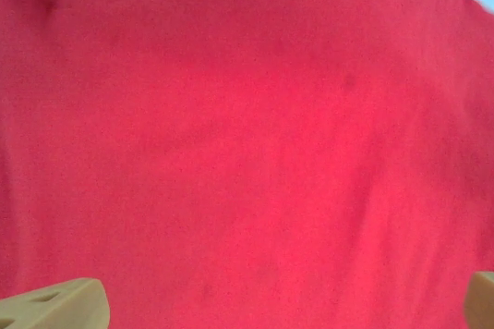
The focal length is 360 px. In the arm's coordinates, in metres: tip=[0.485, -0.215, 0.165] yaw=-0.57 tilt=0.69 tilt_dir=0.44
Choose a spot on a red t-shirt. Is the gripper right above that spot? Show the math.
Red t-shirt: at (285, 154)
Where the gripper would land: (188, 238)
Error right in the picture ~ 0.063 m
Error up in the picture ~ 0.055 m
Picture right, in the arm's axes = (cos(yaw), sin(yaw)) = (cos(-0.57), sin(-0.57)) = (0.842, -0.540)
Picture up, in the arm's axes = (-sin(yaw), cos(yaw)) = (0.540, 0.842)
Move = error right * picture right + error up * picture up = 0.063 * (0.842, -0.540) + 0.055 * (0.540, 0.842) = (0.083, 0.012) m
Goal = tip + move = (0.485, -0.215) + (0.083, 0.012) = (0.568, -0.203) m
Length of the move = sqrt(0.083**2 + 0.012**2) = 0.084 m
Lined up (within 0.02 m)? 0.084 >= 0.02, so no
